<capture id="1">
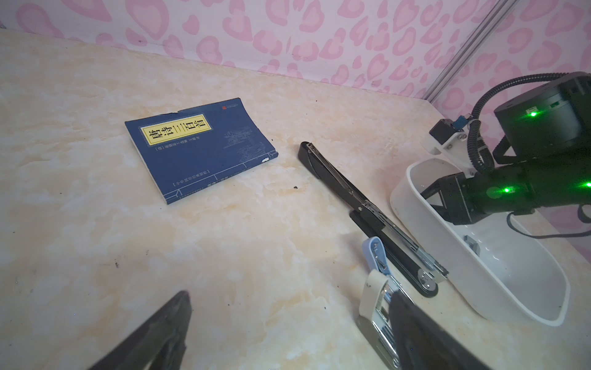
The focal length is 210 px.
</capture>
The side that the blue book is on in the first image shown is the left.
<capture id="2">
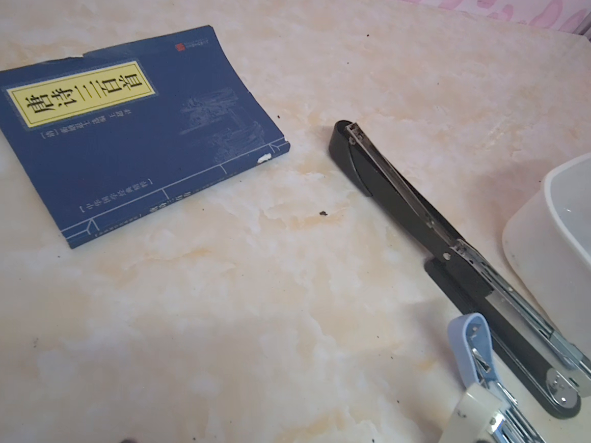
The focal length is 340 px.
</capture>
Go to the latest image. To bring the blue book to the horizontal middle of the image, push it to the right.
